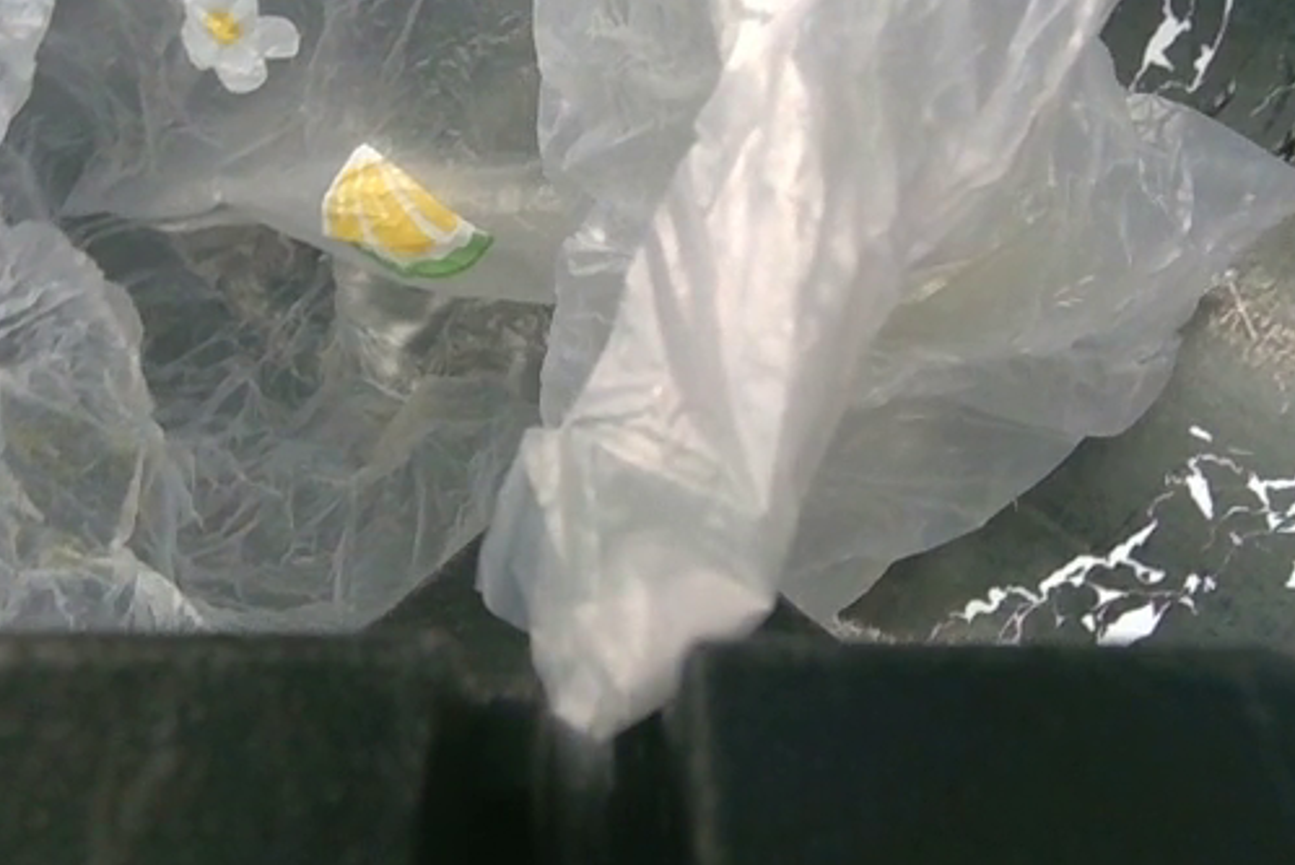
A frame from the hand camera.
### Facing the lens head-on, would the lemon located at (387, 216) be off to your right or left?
right

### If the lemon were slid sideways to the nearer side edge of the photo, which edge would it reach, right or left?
left

